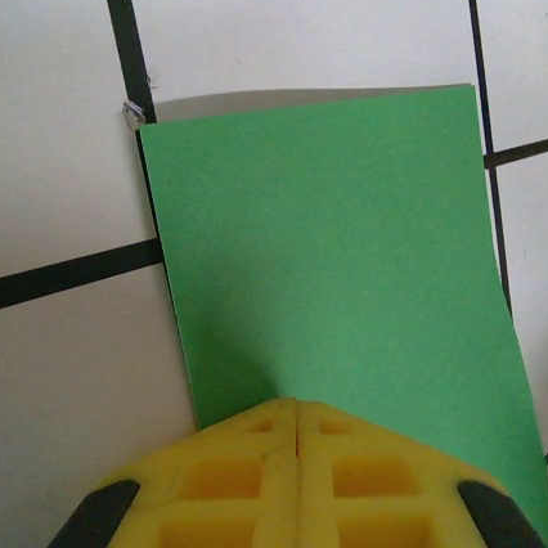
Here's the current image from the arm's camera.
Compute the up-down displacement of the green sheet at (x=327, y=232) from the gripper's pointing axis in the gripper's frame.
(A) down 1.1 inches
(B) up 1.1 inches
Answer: B
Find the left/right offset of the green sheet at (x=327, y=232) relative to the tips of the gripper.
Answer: right 0.3 inches
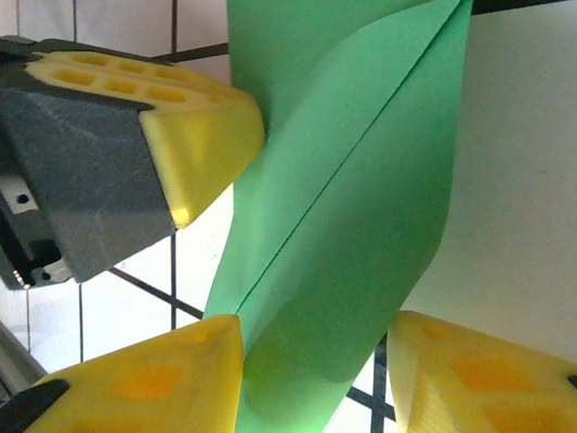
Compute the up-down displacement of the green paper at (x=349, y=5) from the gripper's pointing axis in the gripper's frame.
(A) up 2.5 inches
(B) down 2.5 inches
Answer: A
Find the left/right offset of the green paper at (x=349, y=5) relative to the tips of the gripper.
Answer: right 0.4 inches
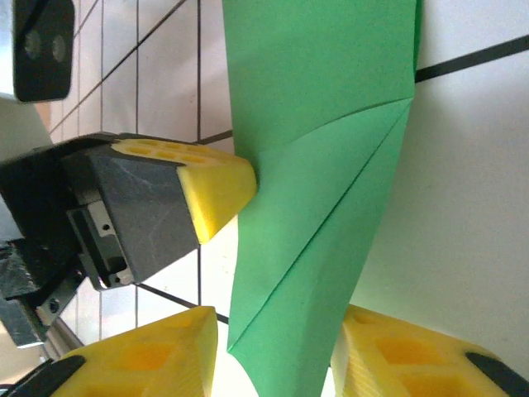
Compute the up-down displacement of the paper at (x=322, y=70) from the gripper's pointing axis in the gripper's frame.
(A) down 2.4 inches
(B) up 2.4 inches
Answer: B
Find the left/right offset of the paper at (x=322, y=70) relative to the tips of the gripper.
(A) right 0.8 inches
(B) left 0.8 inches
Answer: A
